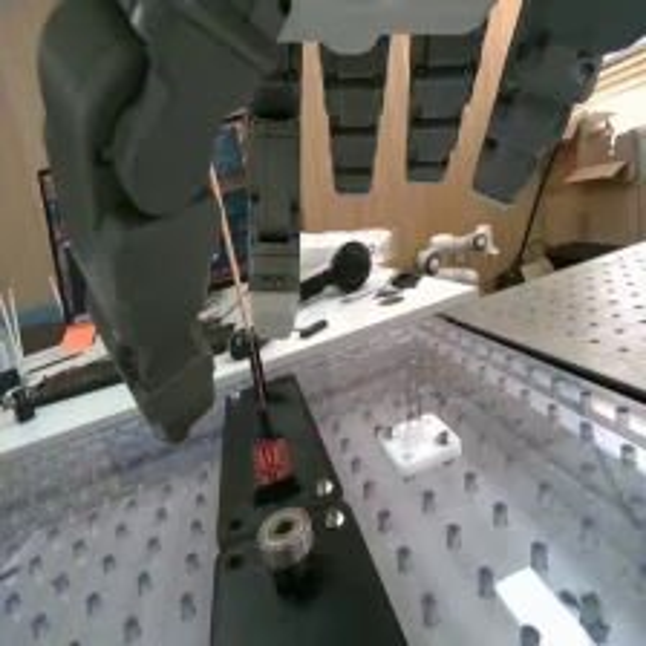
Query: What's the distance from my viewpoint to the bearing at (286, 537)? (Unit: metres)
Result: ~0.163 metres
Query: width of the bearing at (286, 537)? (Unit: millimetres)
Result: ~23 millimetres
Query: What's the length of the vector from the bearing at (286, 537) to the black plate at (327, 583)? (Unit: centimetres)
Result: ~2.1 centimetres
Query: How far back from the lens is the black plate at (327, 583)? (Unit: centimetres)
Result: ~16.0 centimetres
